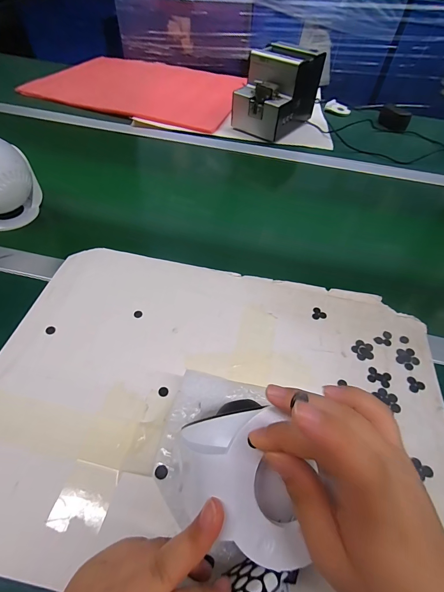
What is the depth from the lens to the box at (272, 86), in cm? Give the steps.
Edge pixels: (287, 44), (264, 140)
Actual size across the line of sight ~ 23.2 cm
Size in pixels = sqrt((287 - 264)**2 + (140 - 44)**2) = 99 px
Focal length ~ 300 px
Distance from the camera = focal length * actual size / size in pixels = 300 * 23.2 / 99 = 70.3 cm
